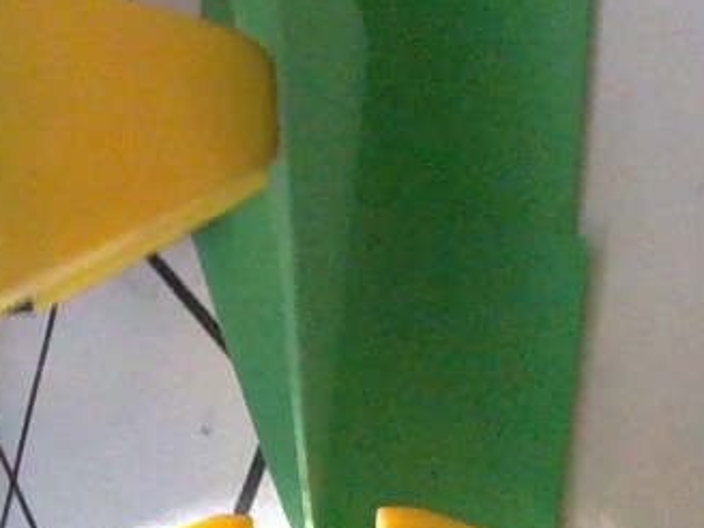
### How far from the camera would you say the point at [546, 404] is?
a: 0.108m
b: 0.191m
a

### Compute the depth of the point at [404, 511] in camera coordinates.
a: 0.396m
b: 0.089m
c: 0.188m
b

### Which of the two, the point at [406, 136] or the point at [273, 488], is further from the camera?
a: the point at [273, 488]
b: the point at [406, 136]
a

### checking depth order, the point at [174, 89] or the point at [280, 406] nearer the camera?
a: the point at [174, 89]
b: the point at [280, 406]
a

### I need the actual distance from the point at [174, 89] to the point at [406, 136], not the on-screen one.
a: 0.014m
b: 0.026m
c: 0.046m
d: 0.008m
c

